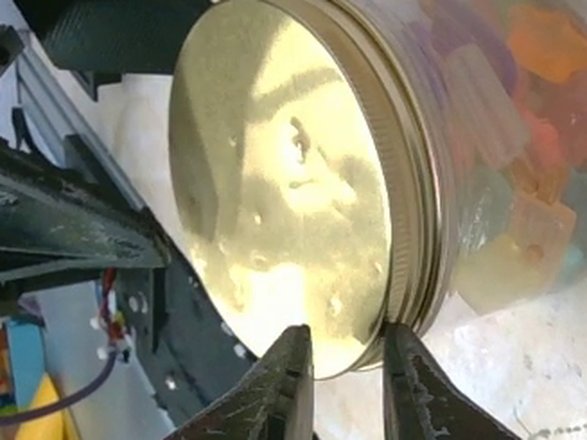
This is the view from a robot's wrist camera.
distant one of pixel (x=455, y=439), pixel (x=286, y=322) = pixel (x=286, y=322)
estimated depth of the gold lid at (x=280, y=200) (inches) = 6
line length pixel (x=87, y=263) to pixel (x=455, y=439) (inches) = 5
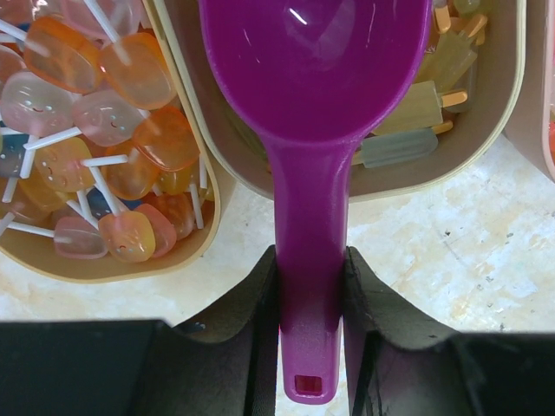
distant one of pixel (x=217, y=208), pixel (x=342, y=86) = pixel (x=217, y=208)
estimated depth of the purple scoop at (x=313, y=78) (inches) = 4
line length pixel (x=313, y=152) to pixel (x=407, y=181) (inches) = 2
